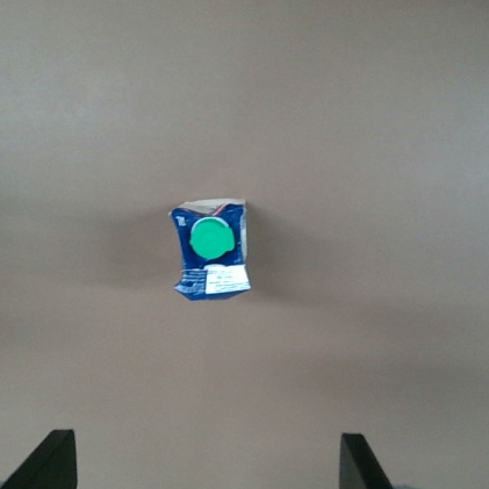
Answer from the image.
Input: In the end effector's frame, what displacement reaches the milk at 210,249? (Unit: centimeters)
Output: The gripper-frame move from the fingertips to the milk at 210,249 is 1.2cm left, 6.2cm up and 20.6cm forward.
